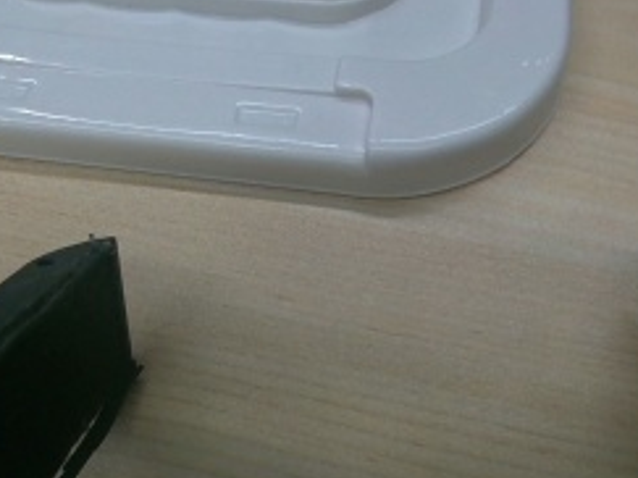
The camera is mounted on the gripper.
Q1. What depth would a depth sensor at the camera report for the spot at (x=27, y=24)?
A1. 12.6 cm

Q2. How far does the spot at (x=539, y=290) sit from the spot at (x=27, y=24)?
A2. 12.0 cm

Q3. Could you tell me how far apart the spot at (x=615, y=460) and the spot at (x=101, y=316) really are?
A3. 8.0 cm

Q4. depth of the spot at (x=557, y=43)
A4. 10.9 cm

